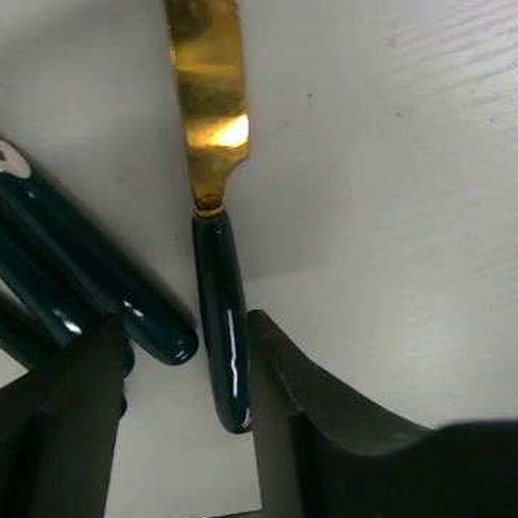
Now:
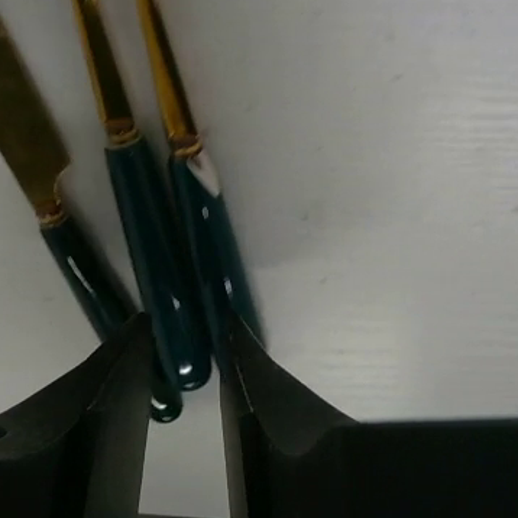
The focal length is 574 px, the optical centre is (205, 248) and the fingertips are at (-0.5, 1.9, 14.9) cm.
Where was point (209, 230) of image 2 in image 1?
[44, 208]
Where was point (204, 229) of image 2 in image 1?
[39, 209]
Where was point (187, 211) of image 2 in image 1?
[11, 201]
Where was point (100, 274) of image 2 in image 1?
out of view
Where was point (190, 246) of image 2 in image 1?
[35, 231]
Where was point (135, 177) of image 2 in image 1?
out of view
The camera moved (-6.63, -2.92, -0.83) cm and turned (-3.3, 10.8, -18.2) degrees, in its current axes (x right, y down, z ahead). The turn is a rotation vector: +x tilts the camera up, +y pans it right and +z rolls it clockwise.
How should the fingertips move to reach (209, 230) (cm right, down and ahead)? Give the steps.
Same point in image 1: (44, 208)
Lens distortion: small
Without the rotation = (44, 208) rotated by (3.3, -10.8, 18.2) degrees = (-52, 101)
Disparity in x = -52 - 209 = -261 px
Pixels from centre = -52 - 205 = -257 px
Depth = (focal length * move right - pixels from centre * move ahead) / disparity = (574 * (-6.63) - (-257) * (-0.83)) / (-261) = (-3805.62 - 213.31) / (-261) = -4018.93 / (-261) = 15.4 cm
Right of the camera = (x - centre x) * depth / focal length = (209 - 205) * 15.4 / 574 = 0.1 cm
Down from the camera = (y - centre y) * depth / focal length = (230 - 248) * 15.4 / 574 = -0.5 cm
Offset = (right, down, depth) - fingertips = (0.1, -0.5, 15.4) - (-0.5, 1.9, 14.9) = (0.6, -2.4, 0.5) cm
Is that point where the fingertips would close? no
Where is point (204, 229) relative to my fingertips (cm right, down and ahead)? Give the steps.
Same point in image 1: (39, 209)
Lens distortion: small
Without the rotation = (39, 209) rotated by (3.3, -10.8, 18.2) degrees = (-58, 100)
Disparity in x = -58 - 204 = -262 px
Pixels from centre = -58 - 205 = -263 px
Depth = (focal length * move right - pixels from centre * move ahead) / disparity = (574 * (-6.63) - (-263) * (-0.83)) / (-262) = (-3805.62 - 218.29) / (-262) = -4023.91 / (-262) = 15.4 cm
Right of the camera = (x - centre x) * depth / focal length = (204 - 205) * 15.4 / 574 = 0.0 cm
Down from the camera = (y - centre y) * depth / focal length = (229 - 248) * 15.4 / 574 = -0.5 cm
Offset = (right, down, depth) - fingertips = (0.0, -0.5, 15.4) - (-0.5, 1.9, 14.9) = (0.5, -2.4, 0.5) cm
Is that point where the fingertips would close? no
